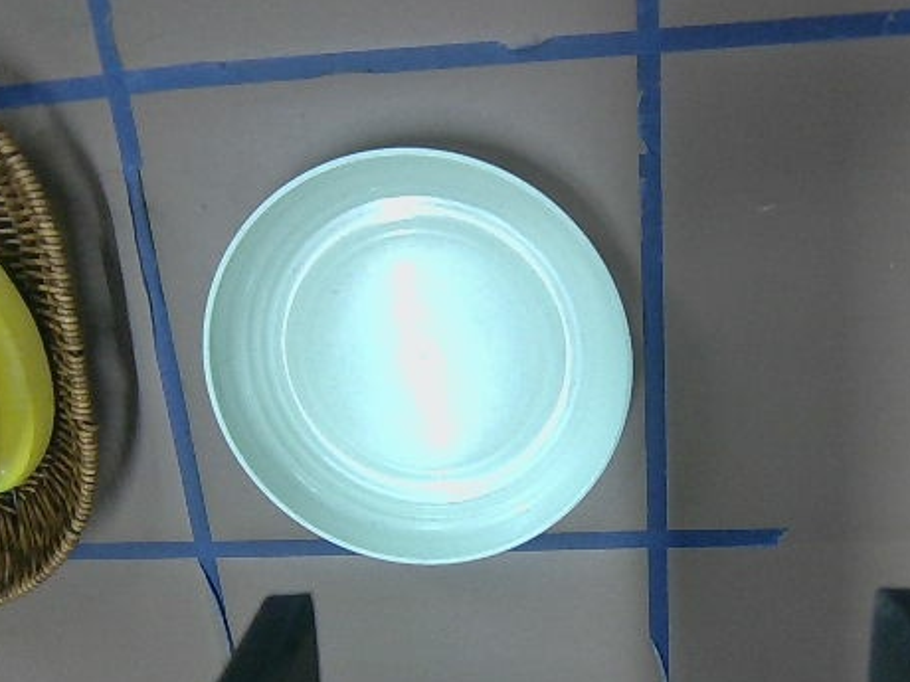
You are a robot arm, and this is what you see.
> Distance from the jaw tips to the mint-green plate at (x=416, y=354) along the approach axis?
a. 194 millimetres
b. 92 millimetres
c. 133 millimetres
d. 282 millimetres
d
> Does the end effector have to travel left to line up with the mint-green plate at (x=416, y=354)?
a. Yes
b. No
a
